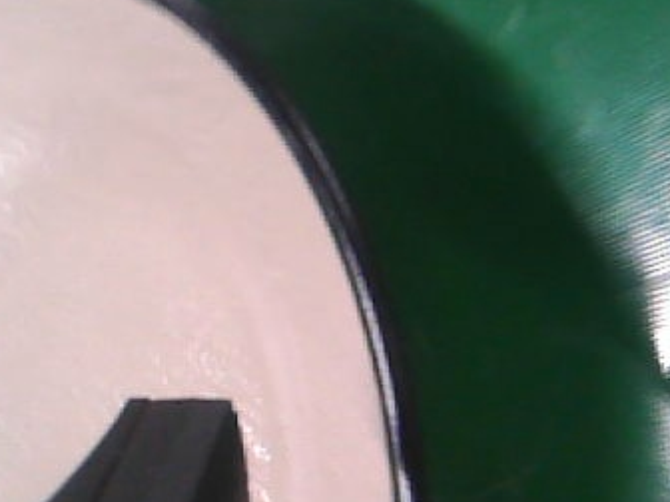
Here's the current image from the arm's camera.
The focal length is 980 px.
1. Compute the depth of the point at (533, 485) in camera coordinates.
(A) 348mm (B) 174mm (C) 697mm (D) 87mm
B
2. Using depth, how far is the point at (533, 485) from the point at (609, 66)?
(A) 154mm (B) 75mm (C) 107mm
B
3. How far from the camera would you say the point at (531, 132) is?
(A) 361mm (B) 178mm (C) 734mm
B
